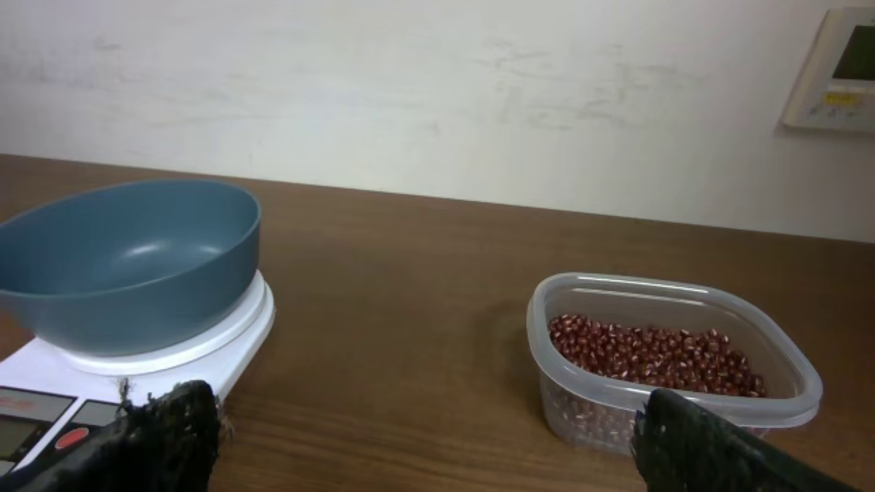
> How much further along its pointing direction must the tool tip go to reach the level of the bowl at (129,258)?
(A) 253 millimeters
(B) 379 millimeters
A
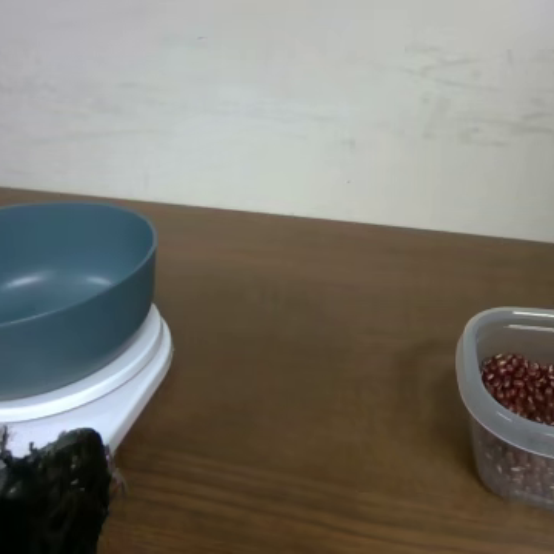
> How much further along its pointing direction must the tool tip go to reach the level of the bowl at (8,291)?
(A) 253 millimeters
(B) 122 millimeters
A
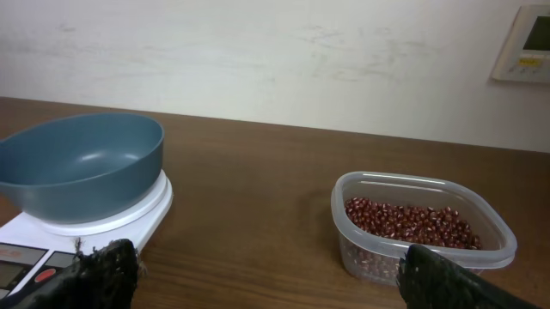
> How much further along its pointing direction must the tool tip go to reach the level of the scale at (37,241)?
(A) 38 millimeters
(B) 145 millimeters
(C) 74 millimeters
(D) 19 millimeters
B
